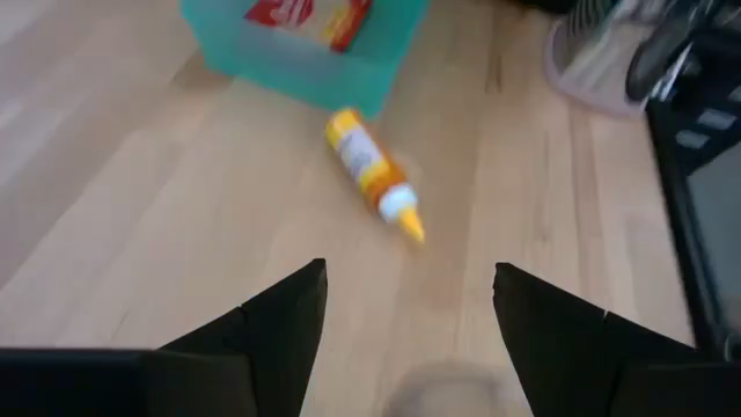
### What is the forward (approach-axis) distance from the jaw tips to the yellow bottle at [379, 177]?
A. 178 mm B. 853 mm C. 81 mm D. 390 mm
A

